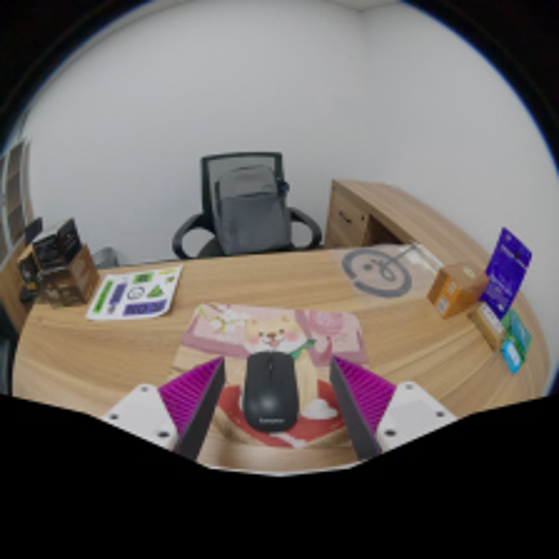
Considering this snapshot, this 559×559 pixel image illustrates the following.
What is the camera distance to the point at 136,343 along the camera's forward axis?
26.4cm

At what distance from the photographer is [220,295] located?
0.359 metres

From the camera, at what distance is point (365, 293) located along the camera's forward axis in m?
0.377

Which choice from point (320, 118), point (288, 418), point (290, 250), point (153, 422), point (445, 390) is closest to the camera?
point (153, 422)

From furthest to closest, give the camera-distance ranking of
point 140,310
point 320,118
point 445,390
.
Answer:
1. point 320,118
2. point 140,310
3. point 445,390

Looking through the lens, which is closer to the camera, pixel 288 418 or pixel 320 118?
pixel 288 418

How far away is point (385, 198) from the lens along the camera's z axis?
927 millimetres

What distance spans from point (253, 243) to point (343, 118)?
1.162 metres

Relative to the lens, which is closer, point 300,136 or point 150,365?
point 150,365

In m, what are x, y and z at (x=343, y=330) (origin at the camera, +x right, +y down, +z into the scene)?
(0.093, 0.077, 0.306)

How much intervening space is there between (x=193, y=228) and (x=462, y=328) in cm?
105.2

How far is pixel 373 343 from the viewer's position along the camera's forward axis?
0.290 metres

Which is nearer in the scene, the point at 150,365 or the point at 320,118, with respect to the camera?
the point at 150,365

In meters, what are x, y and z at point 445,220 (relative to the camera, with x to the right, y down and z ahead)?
(0.800, -0.278, 0.797)

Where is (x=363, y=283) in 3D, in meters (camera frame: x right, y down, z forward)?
(0.159, 0.009, 0.398)

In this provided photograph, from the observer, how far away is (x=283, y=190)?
95.9cm

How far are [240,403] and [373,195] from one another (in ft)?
3.343

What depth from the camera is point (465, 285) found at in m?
0.282

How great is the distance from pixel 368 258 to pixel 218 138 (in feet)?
4.088

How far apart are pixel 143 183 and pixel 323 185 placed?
1.306 metres

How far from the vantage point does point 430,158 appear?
0.844 metres

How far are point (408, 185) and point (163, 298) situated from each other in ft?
4.596

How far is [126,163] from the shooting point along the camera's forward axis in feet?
3.474
